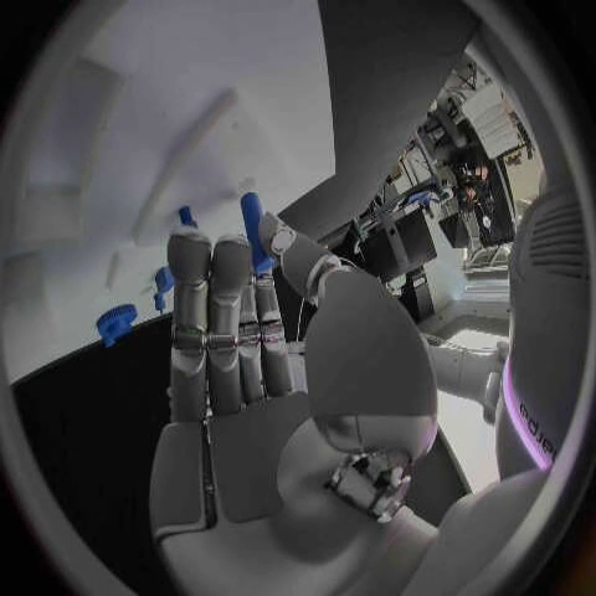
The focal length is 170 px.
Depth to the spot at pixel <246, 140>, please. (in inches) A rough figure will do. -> 3
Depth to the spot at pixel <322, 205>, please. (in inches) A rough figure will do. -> 11
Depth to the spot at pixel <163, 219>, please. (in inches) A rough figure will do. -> 4
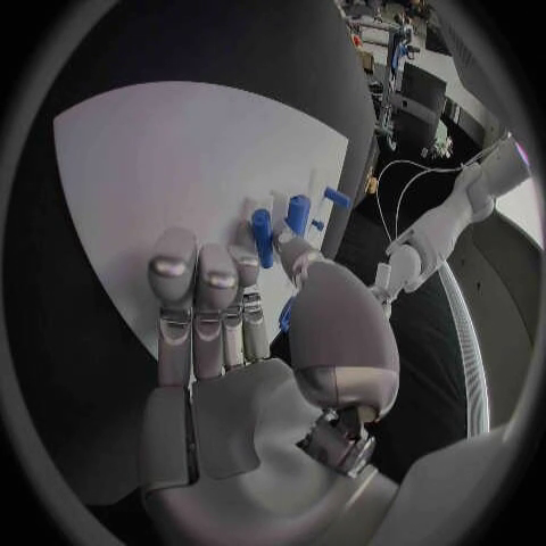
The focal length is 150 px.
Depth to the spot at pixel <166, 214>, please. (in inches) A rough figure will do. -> 3
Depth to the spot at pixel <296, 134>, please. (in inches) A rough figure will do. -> 5
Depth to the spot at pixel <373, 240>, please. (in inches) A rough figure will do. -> 72
